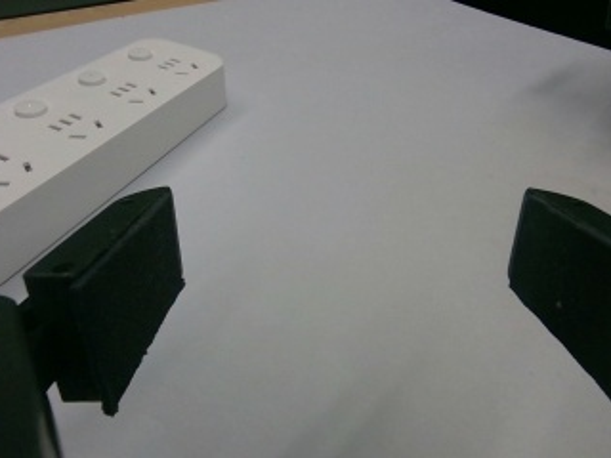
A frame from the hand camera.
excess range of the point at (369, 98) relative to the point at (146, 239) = 9.6 in.
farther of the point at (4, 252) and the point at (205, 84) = The point at (205, 84).
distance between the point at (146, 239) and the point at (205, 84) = 8.0 in.
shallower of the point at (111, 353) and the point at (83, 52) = The point at (111, 353).
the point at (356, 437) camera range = 5.6 in.
